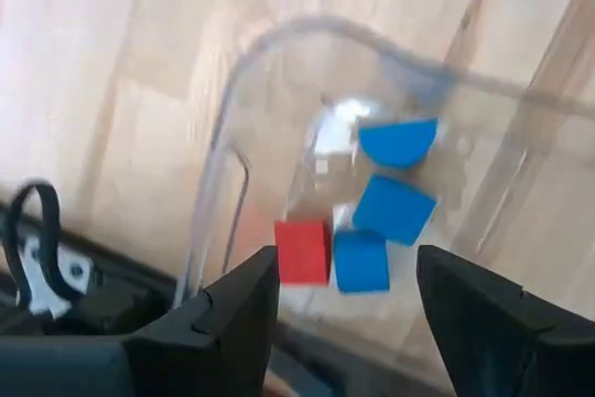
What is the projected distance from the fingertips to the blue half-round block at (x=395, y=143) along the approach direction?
The blue half-round block at (x=395, y=143) is 81 millimetres ahead.
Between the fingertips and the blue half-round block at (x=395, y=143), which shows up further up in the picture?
The blue half-round block at (x=395, y=143) is further up in the picture.
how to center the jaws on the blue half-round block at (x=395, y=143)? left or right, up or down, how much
Shift 31 millimetres right and 22 millimetres up.
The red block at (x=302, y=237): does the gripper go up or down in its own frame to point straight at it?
In the end effector's frame, the vertical direction toward the red block at (x=302, y=237) is down.
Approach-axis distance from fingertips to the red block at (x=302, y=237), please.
Looks like 86 millimetres.
